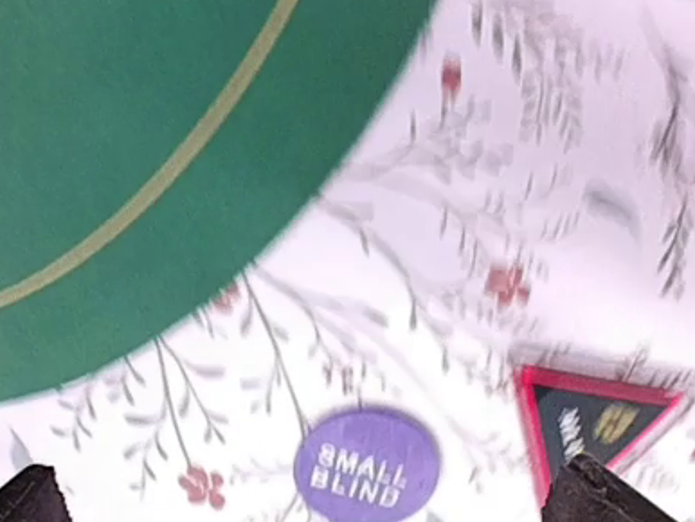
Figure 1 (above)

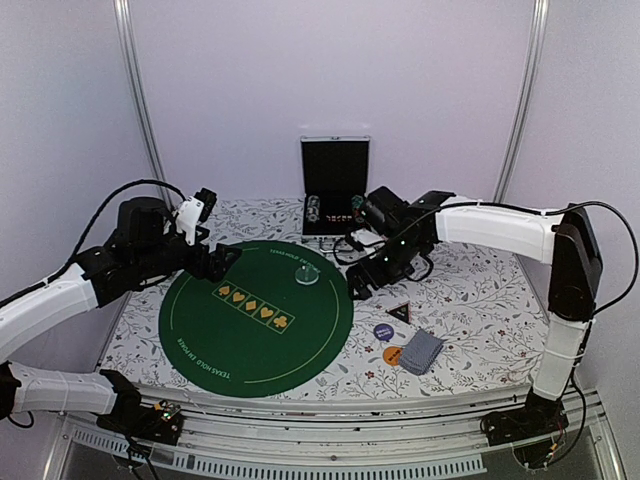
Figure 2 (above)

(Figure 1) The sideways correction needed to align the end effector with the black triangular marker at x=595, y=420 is 0.091 metres right.
